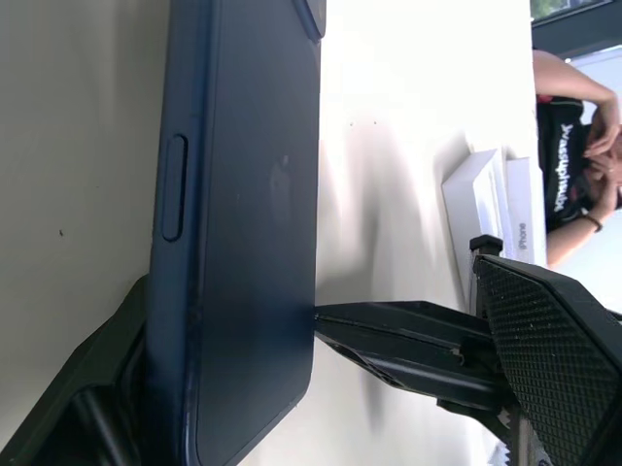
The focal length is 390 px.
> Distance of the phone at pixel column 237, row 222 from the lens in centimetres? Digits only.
7.3
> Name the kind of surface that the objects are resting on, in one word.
Table
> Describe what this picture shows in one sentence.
A black gripper is around a dark blue phone on a white surface, with white boxes and a person in a black shirt in the background.
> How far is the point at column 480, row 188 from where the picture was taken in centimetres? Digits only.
27.3
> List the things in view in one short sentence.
There is a dark blue phone, a black gripper, white boxes, a white table and a person in a black printed shirt.
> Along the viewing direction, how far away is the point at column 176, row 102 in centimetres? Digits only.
6.2
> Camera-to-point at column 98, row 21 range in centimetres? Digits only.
8.6
